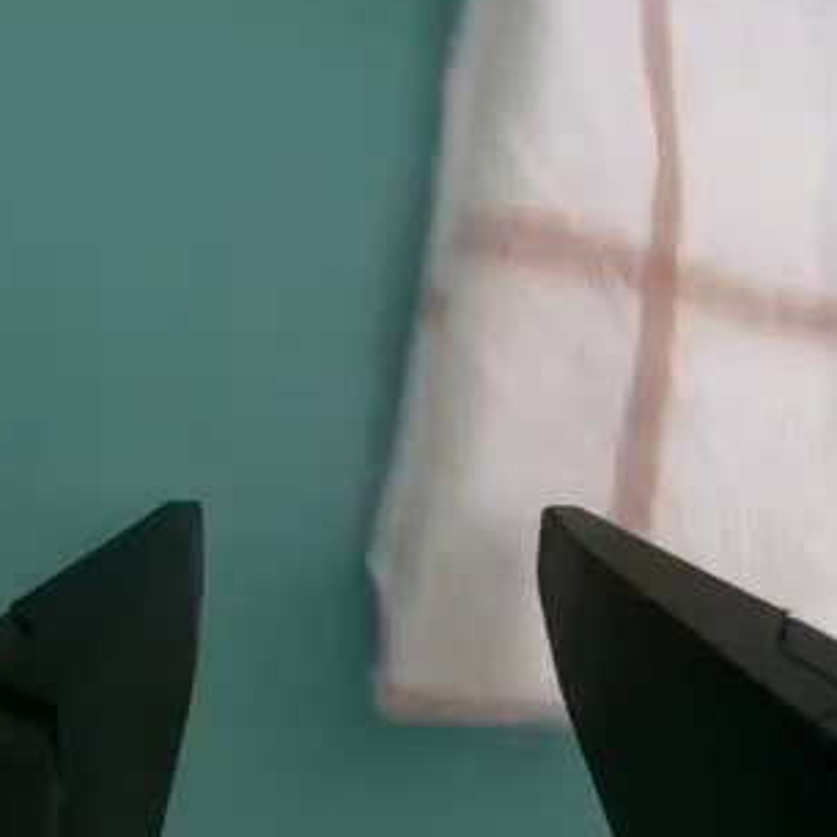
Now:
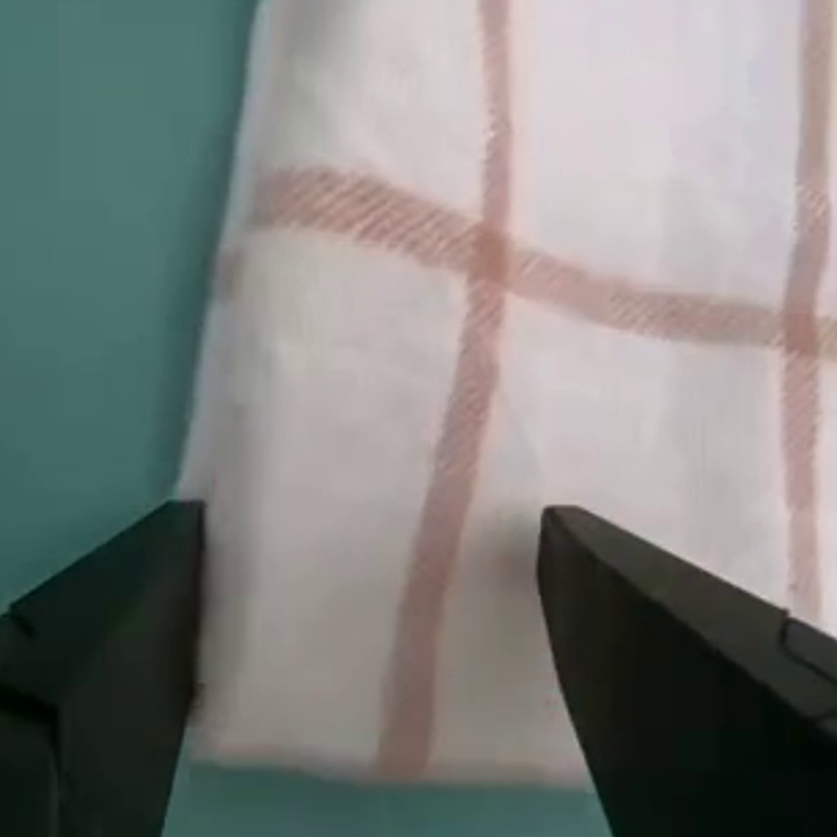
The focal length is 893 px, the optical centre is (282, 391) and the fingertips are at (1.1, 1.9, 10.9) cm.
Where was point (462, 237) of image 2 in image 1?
[635, 260]
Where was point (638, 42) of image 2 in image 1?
[781, 73]
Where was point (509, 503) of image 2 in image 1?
[682, 489]
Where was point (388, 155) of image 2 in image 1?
[567, 187]
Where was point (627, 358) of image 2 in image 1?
[788, 363]
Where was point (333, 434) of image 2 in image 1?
[530, 435]
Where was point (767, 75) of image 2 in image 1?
out of view
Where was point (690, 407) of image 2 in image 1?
out of view
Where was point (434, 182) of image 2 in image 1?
[610, 211]
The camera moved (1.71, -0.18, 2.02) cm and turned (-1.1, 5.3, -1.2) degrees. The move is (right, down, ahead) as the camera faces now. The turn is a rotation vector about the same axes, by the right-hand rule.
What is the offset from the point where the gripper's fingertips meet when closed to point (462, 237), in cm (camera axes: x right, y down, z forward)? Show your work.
Same point in image 1: (635, 260)
Lens distortion: small
Corrected for the turn = (635, 260) rotated by (1.1, -5.3, 1.2) degrees = (546, 253)
Disparity in x = 546 - 462 = 84 px
Pixels from centre = 546 - 282 = 264 px
Depth = (focal length × move right - pixels from centre × move ahead) / disparity = (893 × 1.71 - 264 × 2.02) / 84 = (1527.03 - 533.28) / 84 = 993.75 / 84 = 11.8 cm
Right of the camera = (x - centre x) × depth / focal length = (462 - 282) × 11.8 / 893 = 2.4 cm
Down from the camera = (y - centre y) × depth / focal length = (237 - 391) × 11.8 / 893 = -2.0 cm
Offset = (right, down, depth) - fingertips = (2.4, -2.0, 11.8) - (1.1, 1.9, 10.9) = (1.3, -3.9, 0.9) cm
Between the fingers? no
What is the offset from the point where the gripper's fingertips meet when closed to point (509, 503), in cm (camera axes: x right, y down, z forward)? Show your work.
Same point in image 1: (682, 489)
Lens distortion: small
Corrected for the turn = (682, 489) rotated by (1.1, -5.3, 1.2) degrees = (584, 476)
Disparity in x = 584 - 509 = 75 px
Pixels from centre = 584 - 282 = 302 px
Depth = (focal length × move right - pixels from centre × move ahead) / disparity = (893 × 1.71 - 302 × 2.02) / 75 = (1527.03 - 610.04) / 75 = 916.99 / 75 = 12.2 cm
Right of the camera = (x - centre x) × depth / focal length = (509 - 282) × 12.2 / 893 = 3.1 cm
Down from the camera = (y - centre y) × depth / focal length = (503 - 391) × 12.2 / 893 = 1.5 cm
Offset = (right, down, depth) - fingertips = (3.1, 1.5, 12.2) - (1.1, 1.9, 10.9) = (2.0, -0.4, 1.3) cm
Between the fingers? maybe
